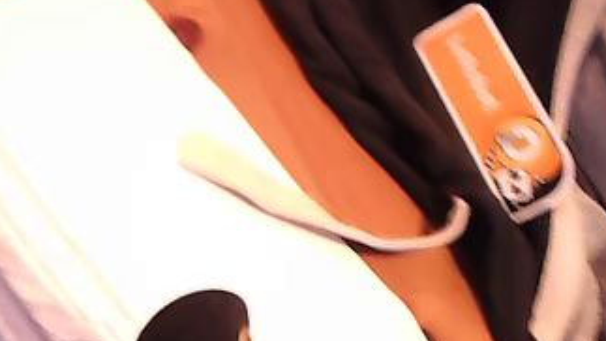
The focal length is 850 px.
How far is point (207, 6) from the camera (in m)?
0.355
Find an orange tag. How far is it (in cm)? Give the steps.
Pixel: (498, 117)
Opposite edges: (443, 19), (551, 208)
Span in the image = √((551 − 443)² + (208 − 19)²) = 218 px
True span ≈ 10.4 cm
Depth = focal length × true span / span in the image = 850 × 10.4 / 218 = 40.6 cm
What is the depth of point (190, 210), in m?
0.295
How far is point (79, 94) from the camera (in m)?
0.296
